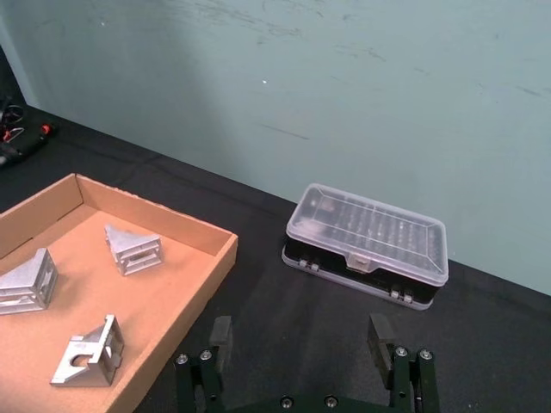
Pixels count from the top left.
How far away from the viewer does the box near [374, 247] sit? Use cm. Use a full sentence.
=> In this image, the depth of the box near [374, 247] is roughly 32.4cm.
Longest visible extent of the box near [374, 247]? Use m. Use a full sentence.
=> At full length, the box near [374, 247] measures close to 0.154m.
